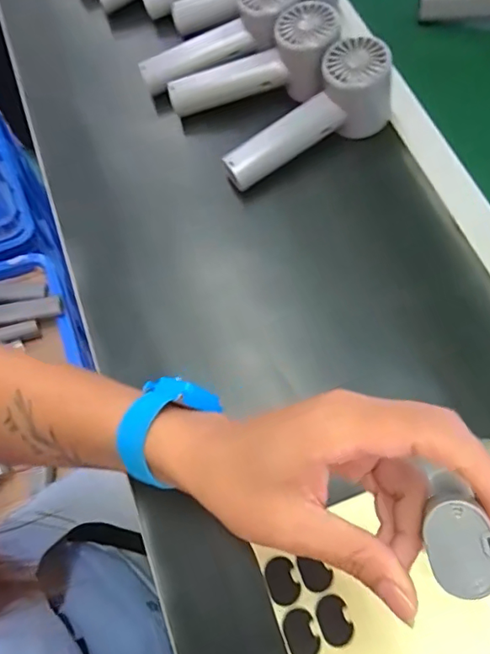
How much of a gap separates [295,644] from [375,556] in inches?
6.18

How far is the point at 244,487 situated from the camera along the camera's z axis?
0.684 feet

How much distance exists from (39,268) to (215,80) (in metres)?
0.59

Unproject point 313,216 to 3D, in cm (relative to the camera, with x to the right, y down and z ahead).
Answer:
(6.3, -9.8, 45.8)

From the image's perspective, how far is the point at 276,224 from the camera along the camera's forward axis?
464mm

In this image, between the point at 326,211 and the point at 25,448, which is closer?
the point at 25,448

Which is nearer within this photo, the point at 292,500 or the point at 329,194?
the point at 292,500

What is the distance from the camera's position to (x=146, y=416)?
25.8 centimetres

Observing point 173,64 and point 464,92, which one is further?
point 464,92

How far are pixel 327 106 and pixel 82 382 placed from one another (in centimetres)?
30.4

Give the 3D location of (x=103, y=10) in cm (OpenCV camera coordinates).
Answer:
(-14.6, -33.3, 57.8)

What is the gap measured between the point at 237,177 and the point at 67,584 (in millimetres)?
348

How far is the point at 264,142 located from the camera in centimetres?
43.7

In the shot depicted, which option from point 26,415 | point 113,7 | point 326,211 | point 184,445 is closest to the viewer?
point 184,445

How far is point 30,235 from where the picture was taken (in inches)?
38.72

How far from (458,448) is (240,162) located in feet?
1.09

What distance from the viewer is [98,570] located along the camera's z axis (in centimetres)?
41.0

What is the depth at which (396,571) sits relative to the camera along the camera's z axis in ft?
0.58

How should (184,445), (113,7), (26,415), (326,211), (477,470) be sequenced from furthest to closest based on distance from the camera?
(113,7)
(326,211)
(26,415)
(184,445)
(477,470)

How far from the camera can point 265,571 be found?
0.32 m

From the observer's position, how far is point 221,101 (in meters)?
0.49

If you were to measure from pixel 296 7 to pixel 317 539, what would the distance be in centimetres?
44.1

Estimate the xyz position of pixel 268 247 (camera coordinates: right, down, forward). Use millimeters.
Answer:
(23, -70, 458)
